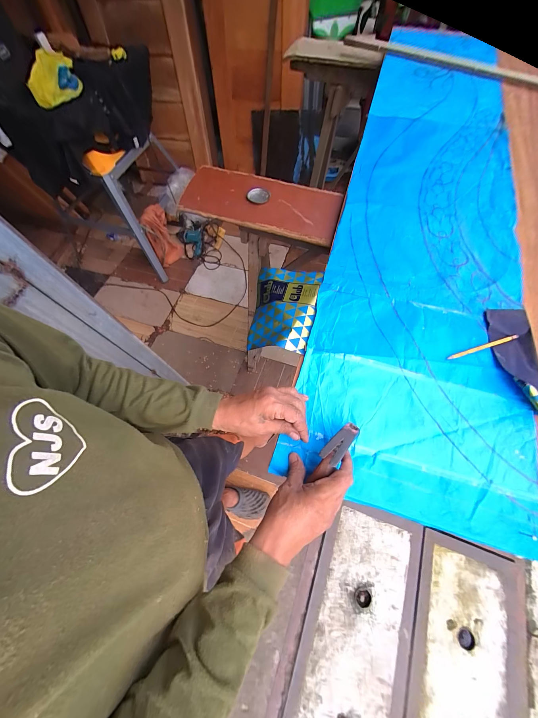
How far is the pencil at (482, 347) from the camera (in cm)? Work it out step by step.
Edges: (447, 359), (518, 335)
True size across the line of sight: about 14.0 cm
Size in pixels = sqrt((518 - 447)^2 + (359 - 335)^2) = 75 px
Focal length: about 240 px
Depth = focal length * true size / size in pixels = 240 * 14.0 / 75 = 44.8 cm
